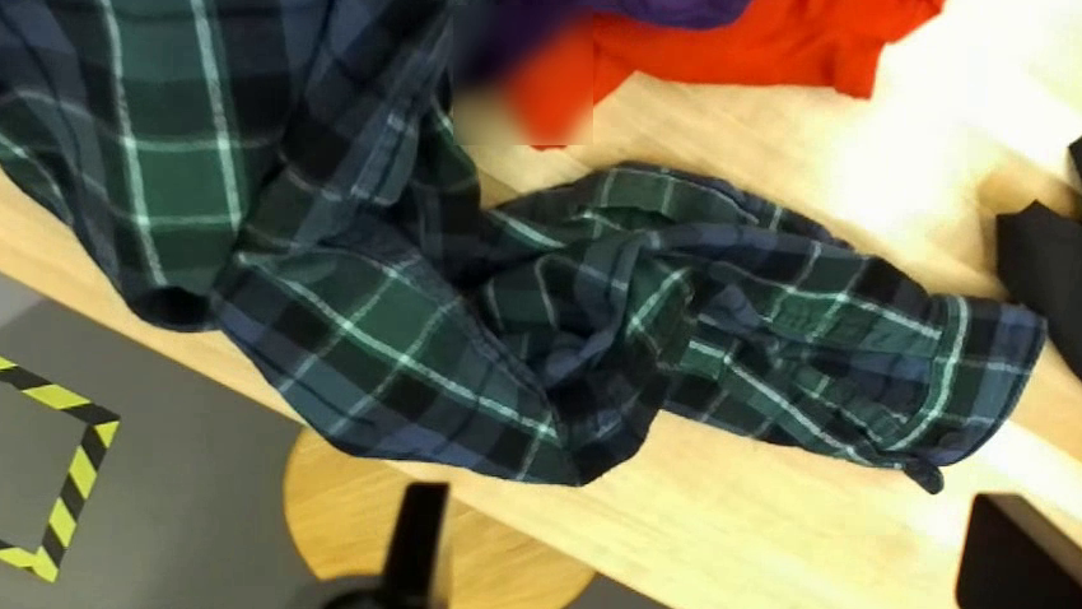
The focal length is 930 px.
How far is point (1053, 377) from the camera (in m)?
0.48
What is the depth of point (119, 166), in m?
0.32
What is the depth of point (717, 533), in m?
0.52
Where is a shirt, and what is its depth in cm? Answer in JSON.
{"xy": [830, 10], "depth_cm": 38.2}
